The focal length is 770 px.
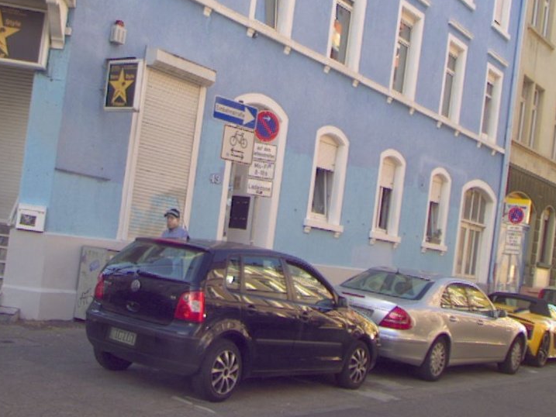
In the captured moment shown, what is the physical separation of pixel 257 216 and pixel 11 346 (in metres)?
6.74

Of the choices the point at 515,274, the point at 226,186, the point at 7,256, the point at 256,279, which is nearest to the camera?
the point at 256,279

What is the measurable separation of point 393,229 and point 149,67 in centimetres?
894

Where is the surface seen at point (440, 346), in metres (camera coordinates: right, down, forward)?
(2.25, 1.86, 10.73)

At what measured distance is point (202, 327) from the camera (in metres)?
6.83

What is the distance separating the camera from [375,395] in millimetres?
9157

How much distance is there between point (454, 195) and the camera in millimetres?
21203

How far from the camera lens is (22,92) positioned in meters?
11.5

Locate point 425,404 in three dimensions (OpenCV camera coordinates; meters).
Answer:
(1.72, 2.23, 9.05)

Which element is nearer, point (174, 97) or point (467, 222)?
point (174, 97)

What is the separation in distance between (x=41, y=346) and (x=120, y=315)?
89.1 inches

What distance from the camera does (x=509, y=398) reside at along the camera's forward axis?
34.4 feet

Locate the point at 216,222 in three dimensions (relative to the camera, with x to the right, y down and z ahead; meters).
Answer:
(-1.07, 0.23, 13.27)

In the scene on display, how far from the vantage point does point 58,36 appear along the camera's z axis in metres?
10.2

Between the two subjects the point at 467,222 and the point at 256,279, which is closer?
the point at 256,279

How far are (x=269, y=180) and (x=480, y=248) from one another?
14.6 metres

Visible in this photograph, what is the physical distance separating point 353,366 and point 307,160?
6994 millimetres

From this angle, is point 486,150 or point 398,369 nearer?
point 398,369

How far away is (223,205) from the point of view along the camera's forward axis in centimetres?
1338

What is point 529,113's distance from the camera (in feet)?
84.3

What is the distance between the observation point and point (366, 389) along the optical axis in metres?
9.43

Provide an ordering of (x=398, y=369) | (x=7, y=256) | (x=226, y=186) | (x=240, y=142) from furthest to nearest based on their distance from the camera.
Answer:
(x=226, y=186) → (x=398, y=369) → (x=7, y=256) → (x=240, y=142)

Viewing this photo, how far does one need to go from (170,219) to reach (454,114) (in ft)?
41.2
